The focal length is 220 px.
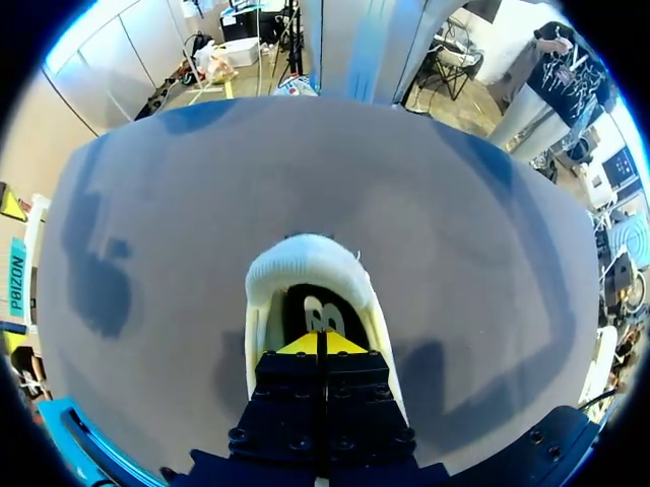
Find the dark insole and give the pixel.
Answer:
(323,312)

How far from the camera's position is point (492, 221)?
204 millimetres

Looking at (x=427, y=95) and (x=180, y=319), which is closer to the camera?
(x=180, y=319)

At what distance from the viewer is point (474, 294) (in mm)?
184

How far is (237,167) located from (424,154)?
218 mm

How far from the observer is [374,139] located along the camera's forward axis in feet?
0.733

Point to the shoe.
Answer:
(305, 256)

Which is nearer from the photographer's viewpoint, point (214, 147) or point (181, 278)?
point (181, 278)

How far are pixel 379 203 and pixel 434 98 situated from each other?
1854mm

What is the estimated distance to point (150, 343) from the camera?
163 mm

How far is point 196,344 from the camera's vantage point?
0.548 ft

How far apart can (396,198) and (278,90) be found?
3.026 ft

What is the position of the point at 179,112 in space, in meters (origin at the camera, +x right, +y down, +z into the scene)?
(-0.235, -0.223, 0.238)

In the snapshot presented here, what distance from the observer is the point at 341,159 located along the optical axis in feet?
0.704

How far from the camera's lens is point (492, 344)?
170 millimetres

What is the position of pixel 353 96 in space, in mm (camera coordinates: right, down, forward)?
(87, -428, 491)

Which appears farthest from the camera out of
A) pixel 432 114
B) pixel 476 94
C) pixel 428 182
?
pixel 476 94

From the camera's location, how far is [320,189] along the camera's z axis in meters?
0.206

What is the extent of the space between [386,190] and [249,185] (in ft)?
0.462
